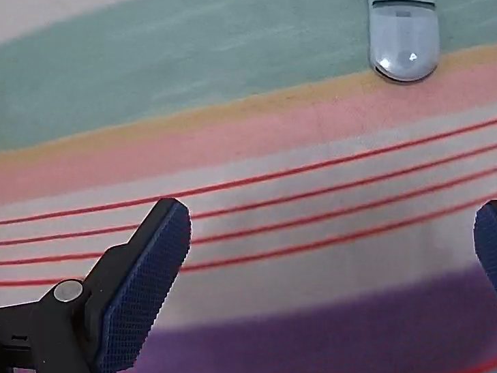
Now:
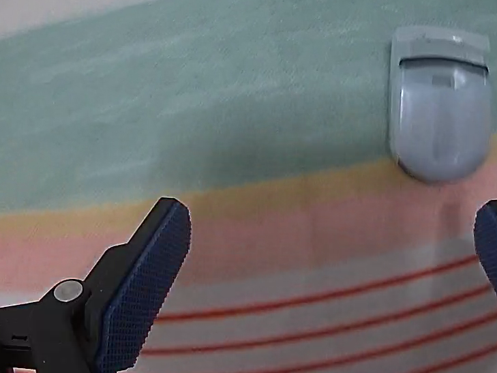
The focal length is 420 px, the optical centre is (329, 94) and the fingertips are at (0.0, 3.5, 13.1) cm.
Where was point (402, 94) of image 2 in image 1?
[374, 24]
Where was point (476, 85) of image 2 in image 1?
[427, 16]
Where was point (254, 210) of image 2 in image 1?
[278, 107]
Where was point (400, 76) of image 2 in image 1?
[373, 13]
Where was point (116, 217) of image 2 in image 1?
[179, 121]
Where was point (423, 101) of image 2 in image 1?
[389, 28]
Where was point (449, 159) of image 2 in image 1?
[411, 65]
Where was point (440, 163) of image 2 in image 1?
[404, 68]
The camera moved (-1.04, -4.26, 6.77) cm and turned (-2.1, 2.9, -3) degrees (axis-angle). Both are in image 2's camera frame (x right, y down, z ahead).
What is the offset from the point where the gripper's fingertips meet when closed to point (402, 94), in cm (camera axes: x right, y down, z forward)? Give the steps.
Same point in image 1: (374, 24)
Lens distortion: small
Without the rotation = (374, 24) rotated by (2.1, -2.9, 3) degrees = (357, 10)
Disparity in y = 10 − 94 = -84 px
Pixels from centre = 10 − 94 = -84 px
Depth = (focal length × move down − pixels from centre × move ahead) ÷ disparity = (420 × (-4.26) − (-84) × 6.77) ÷ (-84) = (-1789.2 − (-568.68)) ÷ (-84) = -1220.52 ÷ (-84) = 14.5 cm
Right of the camera = (x − centre x) × depth ÷ focal length = (402 − 329) × 14.5 ÷ 420 = 2.5 cm
Down from the camera = (y − centre y) × depth ÷ focal length = (94 − 94) × 14.5 ÷ 420 = 0.0 cm
From the fingertips = (right, down, depth) − fingertips = (2.5, 0.0, 14.5) − (0.0, 3.5, 13.1) = (2.5, -3.5, 1.4) cm
Is that point where the fingertips would close? no
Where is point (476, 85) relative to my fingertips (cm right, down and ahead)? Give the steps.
Same point in image 1: (427, 16)
Lens distortion: small
Without the rotation = (427, 16) rotated by (2.1, -2.9, 3) degrees = (410, 6)
Disparity in y = 6 − 85 = -79 px
Pixels from centre = 6 − 94 = -88 px
Depth = (focal length × move down − pixels from centre × move ahead) ÷ disparity = (420 × (-4.26) − (-88) × 6.77) ÷ (-79) = (-1789.2 − (-595.76)) ÷ (-79) = -1193.44 ÷ (-79) = 15.1 cm
Right of the camera ≈ 5.5 cm
Down from the camera ≈ -0.3 cm
From the fingertips = (right, down, depth) − fingertips = (5.5, -0.3, 15.1) − (0.0, 3.5, 13.1) = (5.5, -3.8, 2.0) cm
Is that point where the fingertips would close? no
